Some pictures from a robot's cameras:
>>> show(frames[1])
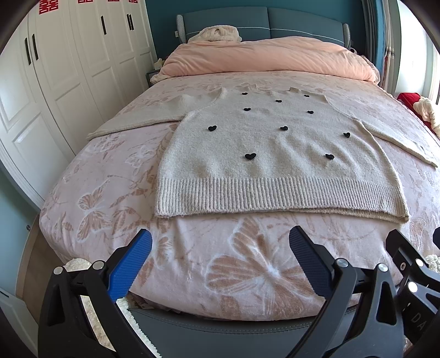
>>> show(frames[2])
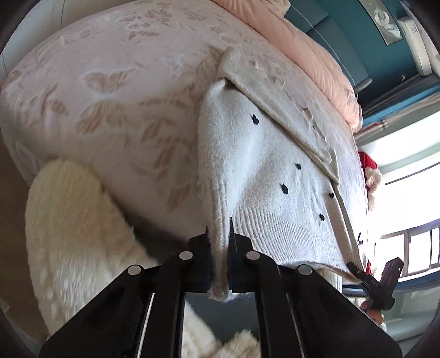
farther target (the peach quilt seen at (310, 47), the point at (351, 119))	the point at (351, 119)
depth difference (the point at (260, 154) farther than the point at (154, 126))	38 mm
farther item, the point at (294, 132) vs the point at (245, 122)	the point at (294, 132)
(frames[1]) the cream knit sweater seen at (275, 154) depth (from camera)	298 mm
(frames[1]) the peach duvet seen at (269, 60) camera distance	800 mm
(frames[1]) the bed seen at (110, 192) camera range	284 mm
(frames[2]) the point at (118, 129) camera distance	181 mm
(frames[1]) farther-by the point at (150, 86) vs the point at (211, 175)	1433 mm
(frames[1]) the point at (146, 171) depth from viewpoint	313 mm
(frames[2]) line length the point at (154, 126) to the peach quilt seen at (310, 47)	1259 mm
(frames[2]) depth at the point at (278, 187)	246 mm
